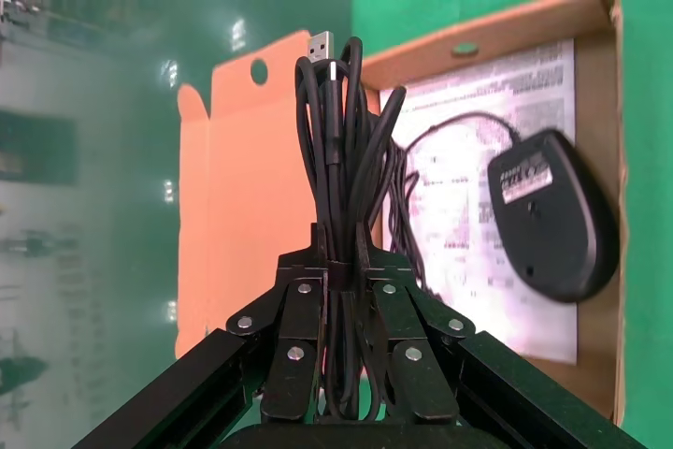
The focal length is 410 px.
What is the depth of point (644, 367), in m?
0.231
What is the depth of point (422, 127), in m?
0.319
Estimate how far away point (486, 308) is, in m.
0.288
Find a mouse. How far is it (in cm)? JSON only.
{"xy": [550, 215], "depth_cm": 24.7}
